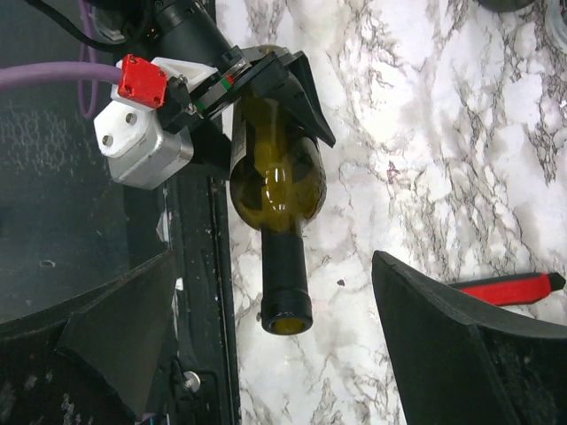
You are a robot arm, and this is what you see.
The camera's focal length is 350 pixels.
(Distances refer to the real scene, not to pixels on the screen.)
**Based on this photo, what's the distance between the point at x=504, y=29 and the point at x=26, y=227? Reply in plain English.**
Roughly 687 millimetres in a straight line.

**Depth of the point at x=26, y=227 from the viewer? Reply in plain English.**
Looks like 509 millimetres.

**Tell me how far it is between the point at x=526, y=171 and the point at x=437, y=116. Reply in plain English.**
Approximately 117 millimetres.

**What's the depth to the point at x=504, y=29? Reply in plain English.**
Depth: 394 millimetres.

